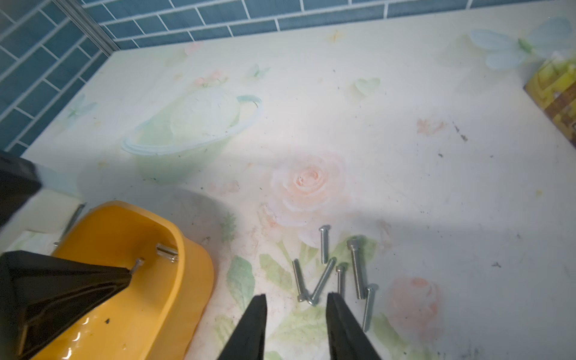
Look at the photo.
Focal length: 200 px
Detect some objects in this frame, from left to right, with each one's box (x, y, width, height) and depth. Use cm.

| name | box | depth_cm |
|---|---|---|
| silver metal screw | [292, 259, 16, 43] | 18.9 |
| silver metal screw | [307, 257, 29, 49] | 18.8 |
| silver metal screw | [319, 225, 12, 40] | 21.2 |
| silver metal screw | [335, 264, 10, 32] | 19.3 |
| silver metal screw | [347, 237, 19, 62] | 19.5 |
| silver metal screw | [362, 285, 12, 47] | 18.1 |

